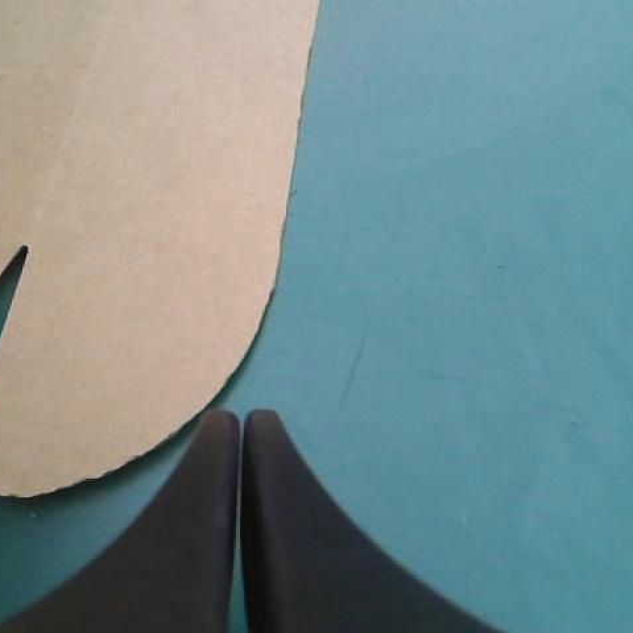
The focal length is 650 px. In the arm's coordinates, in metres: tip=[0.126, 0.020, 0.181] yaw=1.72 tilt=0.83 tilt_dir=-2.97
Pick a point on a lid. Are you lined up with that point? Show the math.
Lid: at (141, 265)
Going straight down, the gripper lands at: (241, 524)
Error right in the image ~ -0.039 m
Error up in the image ~ 0.094 m
Image right, in the arm's axes = (cos(yaw), sin(yaw)) = (cos(1.72), sin(1.72)) = (-0.149, 0.989)
Image up, in the arm's axes = (-sin(yaw), cos(yaw)) = (-0.989, -0.149)
Move = error right * image right + error up * image up = -0.039 * (-0.149, 0.989) + 0.094 * (-0.989, -0.149) = (-0.087, -0.053) m
New position = tip + move = (0.126, 0.020) + (-0.087, -0.053) = (0.039, -0.033) m
Length of the move = sqrt((-0.087)**2 + (-0.053)**2) = 0.102 m
Lined up (within 0.02 m)? 0.102 >= 0.02, so no
